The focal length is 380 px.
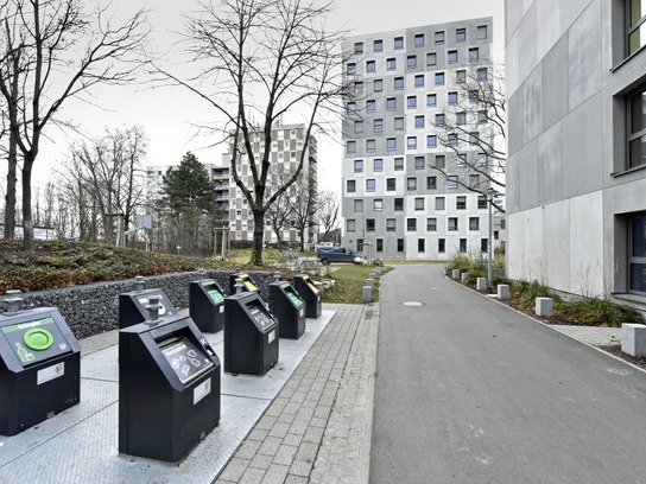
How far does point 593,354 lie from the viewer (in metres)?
6.55

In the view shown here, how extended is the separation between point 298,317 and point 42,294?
4.24 m

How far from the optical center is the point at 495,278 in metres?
17.7

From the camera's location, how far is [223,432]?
351cm

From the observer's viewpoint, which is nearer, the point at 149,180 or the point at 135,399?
the point at 135,399

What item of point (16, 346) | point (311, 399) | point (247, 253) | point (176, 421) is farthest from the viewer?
point (247, 253)

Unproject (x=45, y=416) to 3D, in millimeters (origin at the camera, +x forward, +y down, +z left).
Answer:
(3613, 1649, 2612)

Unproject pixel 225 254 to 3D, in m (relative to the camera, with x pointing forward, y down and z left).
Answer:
(24.37, 0.79, 6.21)

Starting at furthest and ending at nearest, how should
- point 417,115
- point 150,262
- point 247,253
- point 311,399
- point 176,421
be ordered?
point 417,115 → point 247,253 → point 150,262 → point 311,399 → point 176,421

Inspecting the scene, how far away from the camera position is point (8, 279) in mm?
6542

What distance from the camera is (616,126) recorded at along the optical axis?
10242 mm

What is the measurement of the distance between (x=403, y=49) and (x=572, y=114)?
42155 mm

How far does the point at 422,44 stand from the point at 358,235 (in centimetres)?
2537

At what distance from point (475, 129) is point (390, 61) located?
2095 centimetres

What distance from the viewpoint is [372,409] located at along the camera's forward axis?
4.35 meters

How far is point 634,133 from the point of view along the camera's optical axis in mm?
10079

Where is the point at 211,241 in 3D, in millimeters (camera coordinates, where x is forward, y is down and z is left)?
(28085, -49, 8117)

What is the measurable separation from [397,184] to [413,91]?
11803mm

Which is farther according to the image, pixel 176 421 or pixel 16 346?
pixel 16 346

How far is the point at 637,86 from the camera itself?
9.62 meters

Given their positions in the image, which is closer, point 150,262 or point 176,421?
point 176,421

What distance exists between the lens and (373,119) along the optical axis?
4995 cm

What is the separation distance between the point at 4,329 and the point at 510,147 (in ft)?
62.0
